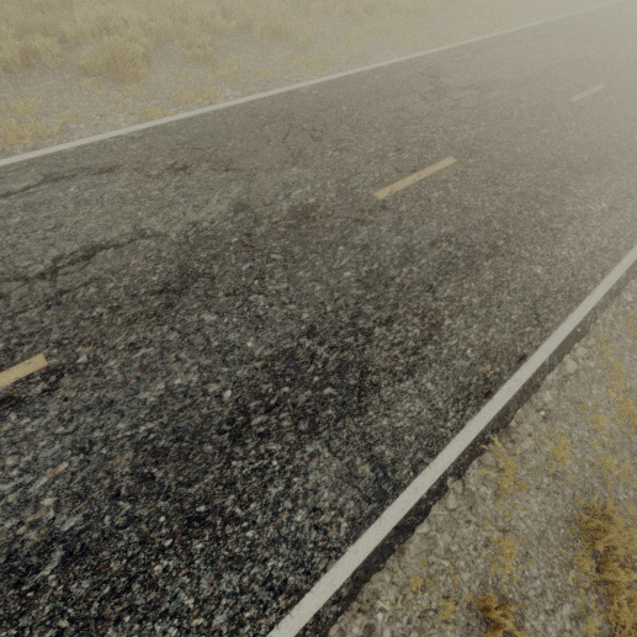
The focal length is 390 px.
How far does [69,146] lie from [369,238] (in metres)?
5.03

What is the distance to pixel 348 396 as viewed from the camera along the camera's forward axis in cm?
470

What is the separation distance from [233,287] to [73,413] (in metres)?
2.23

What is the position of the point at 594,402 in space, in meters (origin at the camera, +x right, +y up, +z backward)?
(3.86, -1.17, -5.24)

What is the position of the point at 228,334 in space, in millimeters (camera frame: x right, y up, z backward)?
(-1084, -196, -4925)

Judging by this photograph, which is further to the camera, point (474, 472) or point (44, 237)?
point (44, 237)

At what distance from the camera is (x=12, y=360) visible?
4457 millimetres

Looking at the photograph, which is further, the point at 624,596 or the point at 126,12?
the point at 126,12

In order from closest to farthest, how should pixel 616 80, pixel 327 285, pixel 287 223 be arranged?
1. pixel 327 285
2. pixel 287 223
3. pixel 616 80

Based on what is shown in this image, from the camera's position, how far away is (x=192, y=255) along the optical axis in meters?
5.53

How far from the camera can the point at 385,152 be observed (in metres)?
7.47

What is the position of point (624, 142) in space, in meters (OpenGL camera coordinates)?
(7.43, 4.28, -9.05)

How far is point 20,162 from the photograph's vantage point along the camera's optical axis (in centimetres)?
629

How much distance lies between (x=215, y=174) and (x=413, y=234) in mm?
3373

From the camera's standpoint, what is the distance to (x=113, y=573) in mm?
3566

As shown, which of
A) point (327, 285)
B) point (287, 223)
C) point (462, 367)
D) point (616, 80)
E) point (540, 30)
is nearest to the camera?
point (462, 367)

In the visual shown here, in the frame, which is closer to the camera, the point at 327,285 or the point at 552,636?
the point at 552,636

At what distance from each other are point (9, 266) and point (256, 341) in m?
3.17

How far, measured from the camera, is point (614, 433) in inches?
200

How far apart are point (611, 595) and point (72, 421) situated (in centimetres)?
592

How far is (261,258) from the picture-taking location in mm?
5645

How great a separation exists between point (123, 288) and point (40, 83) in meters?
5.51

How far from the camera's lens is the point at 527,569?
4077mm
